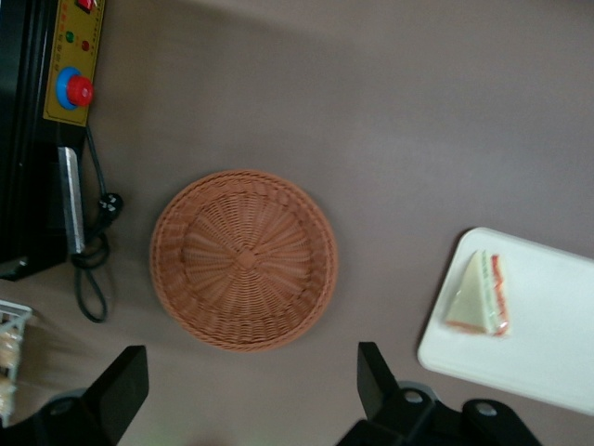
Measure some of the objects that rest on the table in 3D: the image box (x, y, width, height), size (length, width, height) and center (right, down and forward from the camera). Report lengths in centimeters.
1. brown wicker basket: [150, 170, 188, 181], [28.6, 28.5, 5.1], [-8.3, 6.2, 59.2] cm

